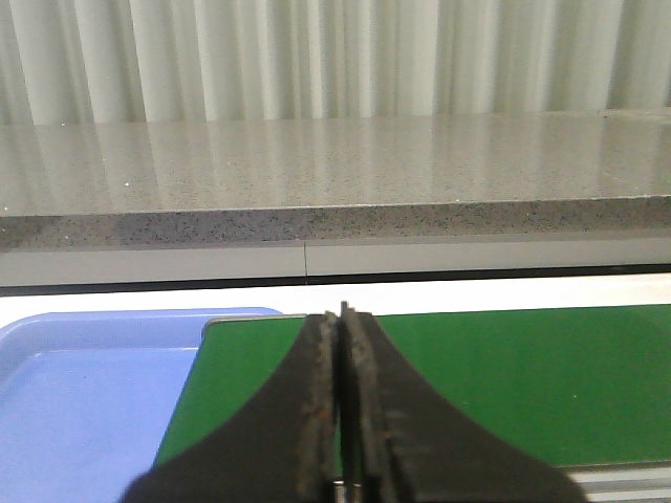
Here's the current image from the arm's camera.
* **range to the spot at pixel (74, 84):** 107.2 centimetres
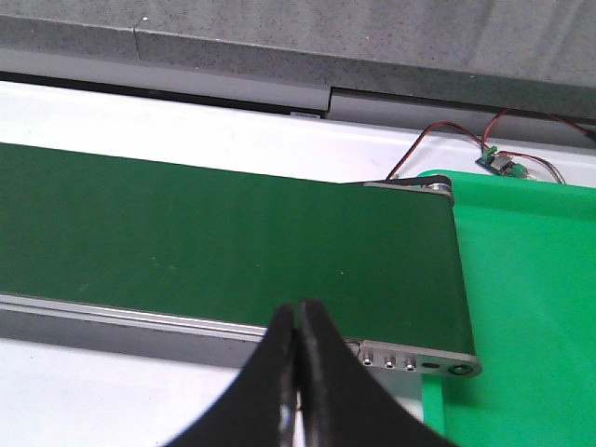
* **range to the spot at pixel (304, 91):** 56.0 centimetres
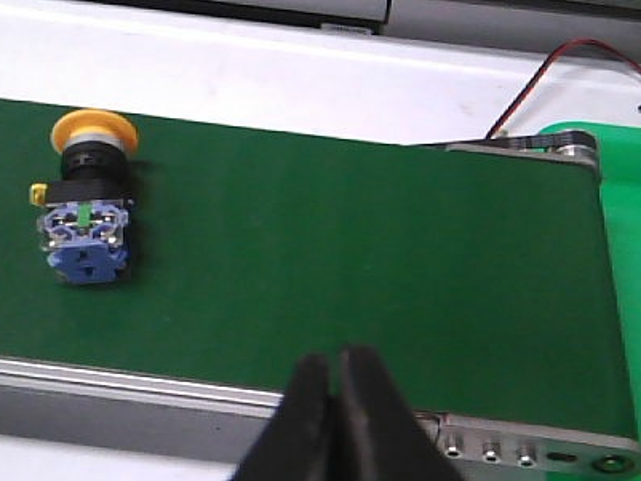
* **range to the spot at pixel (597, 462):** 31.0 centimetres
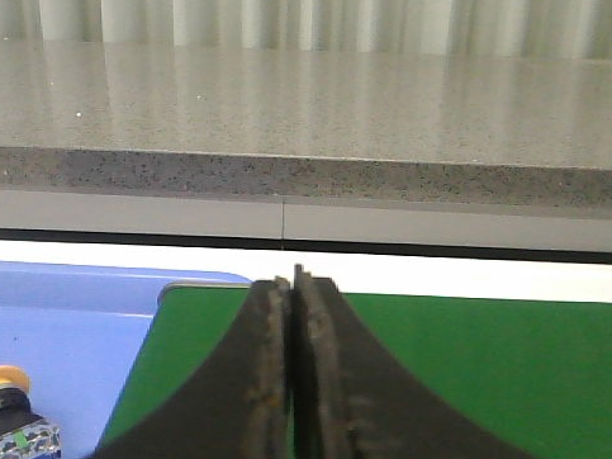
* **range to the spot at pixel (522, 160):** 55.9 centimetres
